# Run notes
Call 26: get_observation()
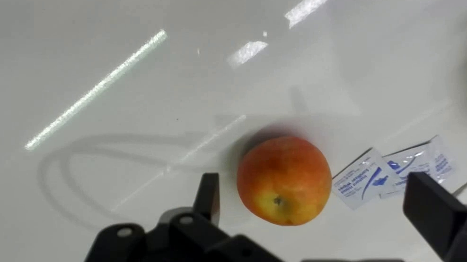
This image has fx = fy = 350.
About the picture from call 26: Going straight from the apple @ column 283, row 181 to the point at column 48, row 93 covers one hundred eighty-nine millimetres.
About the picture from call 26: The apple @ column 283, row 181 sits two hundred fifty-five millimetres from the camera.
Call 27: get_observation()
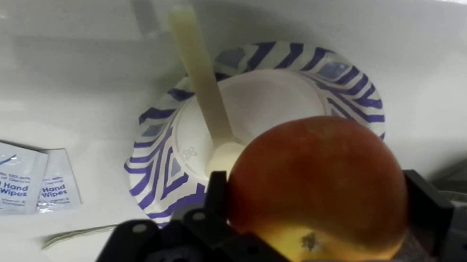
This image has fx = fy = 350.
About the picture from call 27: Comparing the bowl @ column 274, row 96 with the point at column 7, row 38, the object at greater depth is the bowl @ column 274, row 96.
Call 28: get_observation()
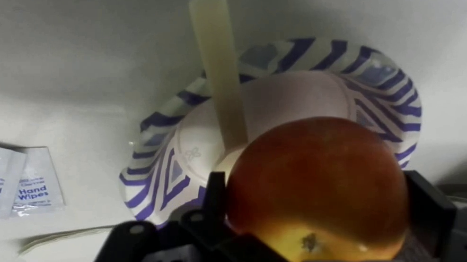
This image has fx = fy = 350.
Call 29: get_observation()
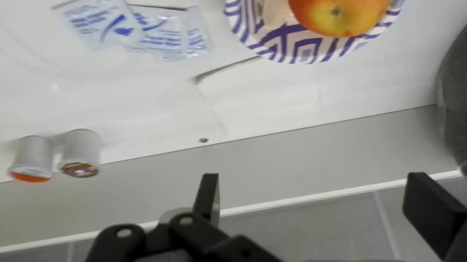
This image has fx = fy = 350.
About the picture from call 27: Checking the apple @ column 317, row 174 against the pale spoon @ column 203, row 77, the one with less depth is the apple.
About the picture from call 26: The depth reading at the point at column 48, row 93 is two hundred sixty-eight millimetres.
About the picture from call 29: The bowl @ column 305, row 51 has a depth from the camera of three hundred twelve millimetres.
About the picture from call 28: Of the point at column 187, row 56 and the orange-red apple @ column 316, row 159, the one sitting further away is the point at column 187, row 56.
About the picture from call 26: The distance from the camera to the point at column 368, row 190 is three hundred thirty-nine millimetres.
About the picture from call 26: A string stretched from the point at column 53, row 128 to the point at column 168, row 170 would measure ninety-seven millimetres.
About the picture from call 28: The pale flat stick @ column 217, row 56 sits one hundred eight millimetres from the camera.
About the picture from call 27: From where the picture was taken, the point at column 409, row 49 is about two hundred six millimetres away.
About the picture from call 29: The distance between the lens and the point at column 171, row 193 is four hundred eighty-five millimetres.
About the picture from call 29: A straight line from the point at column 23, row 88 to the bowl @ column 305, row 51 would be two hundred eighty-five millimetres long.
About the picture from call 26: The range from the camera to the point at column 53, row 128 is two hundred eighty-two millimetres.
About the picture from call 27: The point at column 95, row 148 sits two hundred thirteen millimetres from the camera.
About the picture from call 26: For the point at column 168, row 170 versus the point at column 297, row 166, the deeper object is the point at column 168, row 170.
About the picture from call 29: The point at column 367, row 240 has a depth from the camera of four hundred ninety-eight millimetres.
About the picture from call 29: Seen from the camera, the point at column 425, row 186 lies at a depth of one hundred thirty-nine millimetres.
